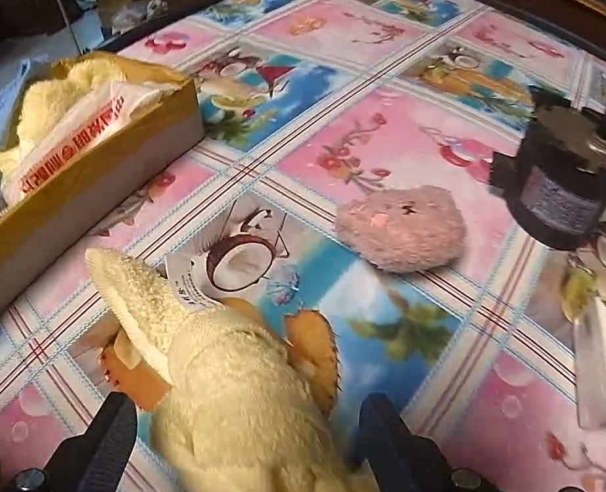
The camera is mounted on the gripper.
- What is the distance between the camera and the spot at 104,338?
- approximately 15.8 cm
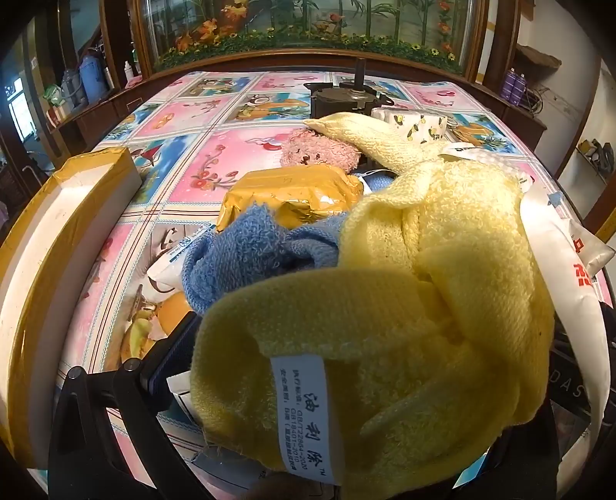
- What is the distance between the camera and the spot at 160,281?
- approximately 10.6 cm
